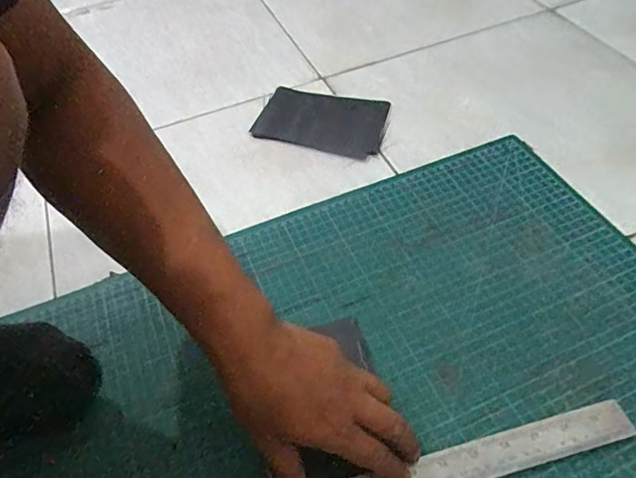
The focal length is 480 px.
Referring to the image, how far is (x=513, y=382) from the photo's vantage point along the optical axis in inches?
16.24

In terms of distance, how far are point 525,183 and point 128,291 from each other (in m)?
0.443

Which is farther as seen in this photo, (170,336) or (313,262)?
(313,262)

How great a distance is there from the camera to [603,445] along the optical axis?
37.3cm

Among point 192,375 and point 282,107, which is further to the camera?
point 282,107

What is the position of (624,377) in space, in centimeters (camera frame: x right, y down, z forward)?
(25.6, 11.6, 40.8)

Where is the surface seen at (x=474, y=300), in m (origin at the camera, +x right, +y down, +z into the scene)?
(0.149, 0.059, 0.461)

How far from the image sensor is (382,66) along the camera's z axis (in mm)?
691

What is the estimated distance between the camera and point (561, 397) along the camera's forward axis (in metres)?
0.401

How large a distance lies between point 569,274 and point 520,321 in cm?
7.5

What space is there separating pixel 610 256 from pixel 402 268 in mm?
203

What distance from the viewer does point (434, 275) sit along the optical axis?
479mm

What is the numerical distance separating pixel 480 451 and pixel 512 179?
30.2 cm

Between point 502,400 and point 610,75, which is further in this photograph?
point 610,75

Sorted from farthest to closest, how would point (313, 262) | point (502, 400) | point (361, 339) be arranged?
point (313, 262), point (361, 339), point (502, 400)

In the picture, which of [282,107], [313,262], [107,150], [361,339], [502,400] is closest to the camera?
[107,150]

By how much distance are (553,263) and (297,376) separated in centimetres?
30.4

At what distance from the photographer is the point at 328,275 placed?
0.485 metres

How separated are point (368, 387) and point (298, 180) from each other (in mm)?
301

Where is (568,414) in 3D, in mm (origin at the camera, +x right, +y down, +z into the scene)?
(198, 139, 386)

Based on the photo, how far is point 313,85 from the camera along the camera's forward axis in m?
0.671

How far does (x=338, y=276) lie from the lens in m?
0.484

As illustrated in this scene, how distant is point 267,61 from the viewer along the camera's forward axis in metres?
0.738
